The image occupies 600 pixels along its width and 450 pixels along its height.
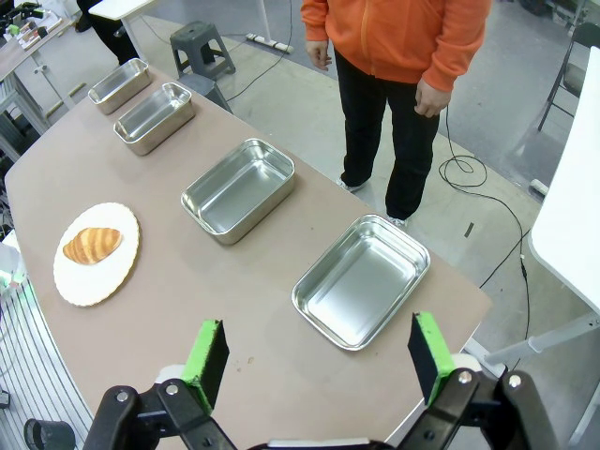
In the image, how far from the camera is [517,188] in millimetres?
1534

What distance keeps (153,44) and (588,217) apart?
11.351 feet

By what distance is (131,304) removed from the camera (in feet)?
1.740

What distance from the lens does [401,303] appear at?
0.441 metres

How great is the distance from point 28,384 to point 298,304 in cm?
76.9

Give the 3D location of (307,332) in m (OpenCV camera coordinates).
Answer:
(0.011, 0.146, 0.479)

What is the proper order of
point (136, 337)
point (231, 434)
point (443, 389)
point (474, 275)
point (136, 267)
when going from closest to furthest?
point (443, 389)
point (231, 434)
point (136, 337)
point (136, 267)
point (474, 275)

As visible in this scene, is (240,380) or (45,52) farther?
(45,52)

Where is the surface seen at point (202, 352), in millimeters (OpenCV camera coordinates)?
(-35, 44, 114)

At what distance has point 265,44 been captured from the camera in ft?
7.833

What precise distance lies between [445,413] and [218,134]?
70.2 cm

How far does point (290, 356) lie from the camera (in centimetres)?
46.4

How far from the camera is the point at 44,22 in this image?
49.01 inches

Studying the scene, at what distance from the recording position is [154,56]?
2563mm

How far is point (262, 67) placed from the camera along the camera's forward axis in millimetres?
2272

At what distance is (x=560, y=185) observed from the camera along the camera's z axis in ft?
1.777

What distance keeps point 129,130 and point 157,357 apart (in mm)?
540

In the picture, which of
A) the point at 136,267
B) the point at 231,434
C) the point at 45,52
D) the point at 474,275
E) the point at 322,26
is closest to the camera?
the point at 231,434

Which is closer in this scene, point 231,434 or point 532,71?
point 231,434

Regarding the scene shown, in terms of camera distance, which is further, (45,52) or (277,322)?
(45,52)

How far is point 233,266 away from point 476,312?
39.1 cm

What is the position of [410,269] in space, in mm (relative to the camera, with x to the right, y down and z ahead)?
(169, 58, 502)

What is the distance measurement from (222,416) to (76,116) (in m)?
0.934
